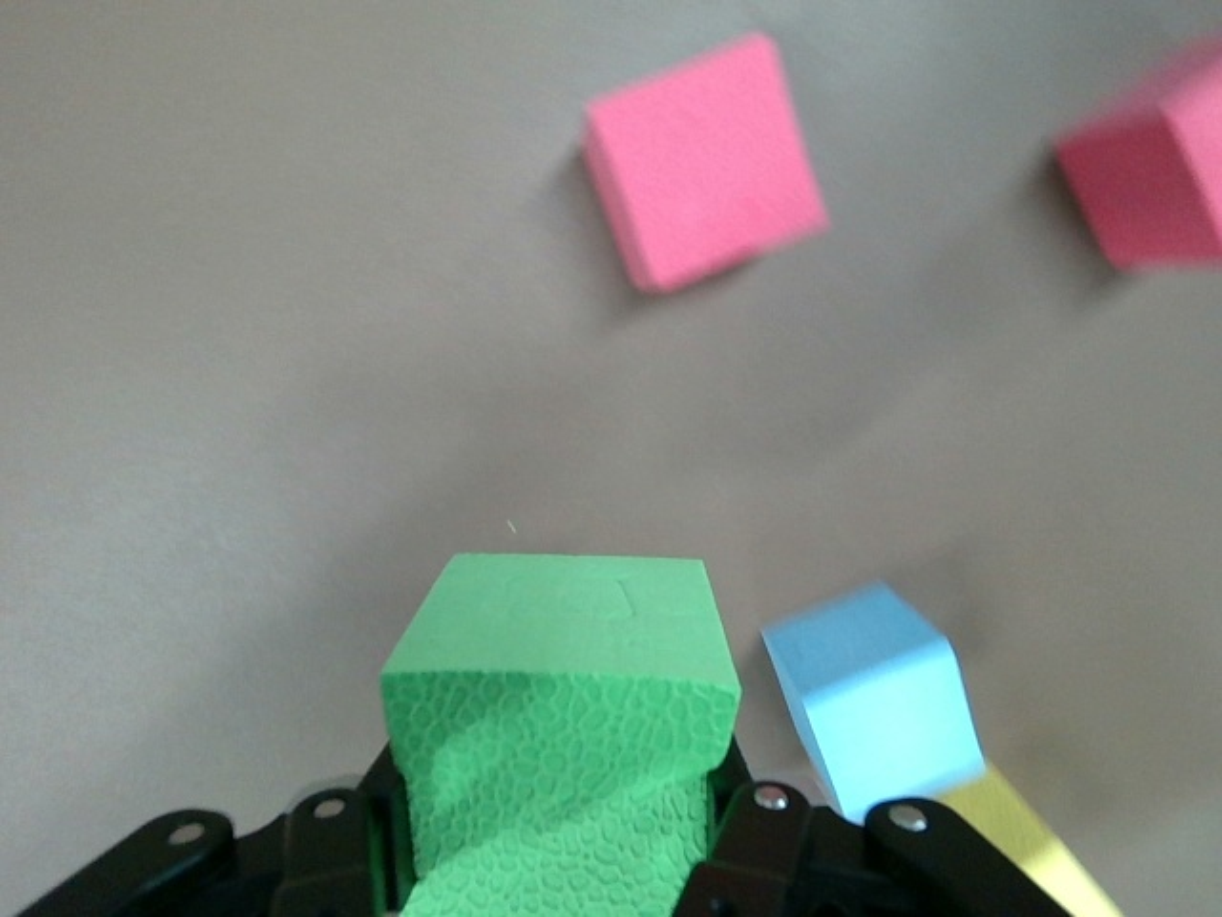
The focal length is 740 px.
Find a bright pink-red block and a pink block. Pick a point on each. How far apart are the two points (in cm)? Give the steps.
Bright pink-red block: pixel (1142, 163), depth ~ 26.2 cm
Pink block: pixel (697, 163), depth ~ 23.4 cm
Gap across the image ~ 16.3 cm
Depth gap = 26.2 - 23.4 = 2.8 cm
Total distance = sqrt(gap across the image**2 + depth gap**2) = sqrt(16.3**2 + 2.8**2) = 16.5 cm
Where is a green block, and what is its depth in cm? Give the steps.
Pixel: (562, 688)
Opposite edges: (390, 735), (730, 735)
Size in the image = 730 - 390 = 340 px
Physical size ~ 5.6 cm
Depth = focal length * physical size / size in the image = 740 * 5.6 / 340 = 12.2 cm
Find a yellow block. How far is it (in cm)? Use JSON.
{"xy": [990, 803], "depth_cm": 33.6}
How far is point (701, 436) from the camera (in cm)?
31.5
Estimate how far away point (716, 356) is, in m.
0.307
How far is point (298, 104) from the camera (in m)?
0.272
